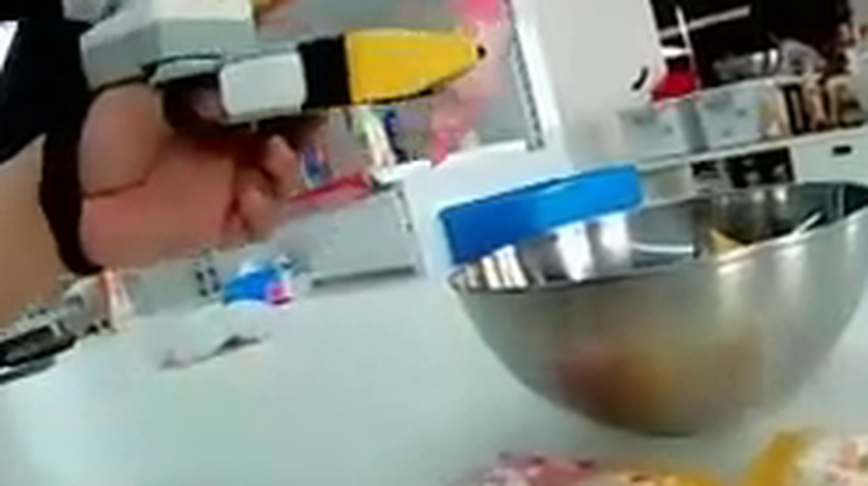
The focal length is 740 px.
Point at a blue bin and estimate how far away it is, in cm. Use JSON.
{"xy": [551, 204], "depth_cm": 101.2}
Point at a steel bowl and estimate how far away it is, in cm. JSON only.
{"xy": [673, 316], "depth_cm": 24.8}
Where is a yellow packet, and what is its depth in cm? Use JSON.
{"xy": [813, 477], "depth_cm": 22.1}
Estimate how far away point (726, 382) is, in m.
0.27
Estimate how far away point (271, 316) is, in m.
1.06
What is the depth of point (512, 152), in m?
1.25
